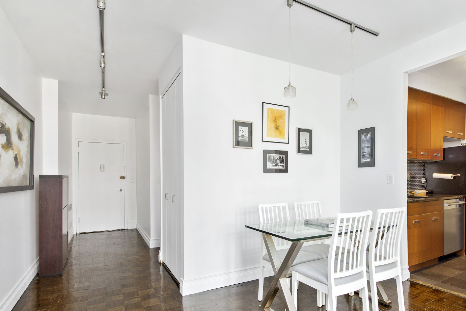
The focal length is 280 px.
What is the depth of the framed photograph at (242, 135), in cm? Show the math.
Endpoints: (242, 120), (242, 147)
True size: about 31.2 cm
Apparent size = 147 - 120 = 27 px
Distance from the camera = focal length * true size / apparent size = 280 * 31.2 / 27 = 323.6 cm
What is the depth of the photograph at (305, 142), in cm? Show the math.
Endpoints: (304, 128), (304, 153)
True size: about 33.6 cm
Apparent size = 153 - 128 = 25 px
Distance from the camera = focal length * true size / apparent size = 280 * 33.6 / 25 = 376.3 cm
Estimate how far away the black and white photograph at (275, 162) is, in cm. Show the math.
Endpoints: (263, 161), (287, 161)
True size: about 30.8 cm
Apparent size = 287 - 263 = 24 px
Distance from the camera = focal length * true size / apparent size = 280 * 30.8 / 24 = 359.3 cm
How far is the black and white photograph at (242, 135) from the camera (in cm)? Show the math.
Endpoints: (242, 120), (242, 147)
True size: about 31.1 cm
Apparent size = 147 - 120 = 27 px
Distance from the camera = focal length * true size / apparent size = 280 * 31.1 / 27 = 322.5 cm
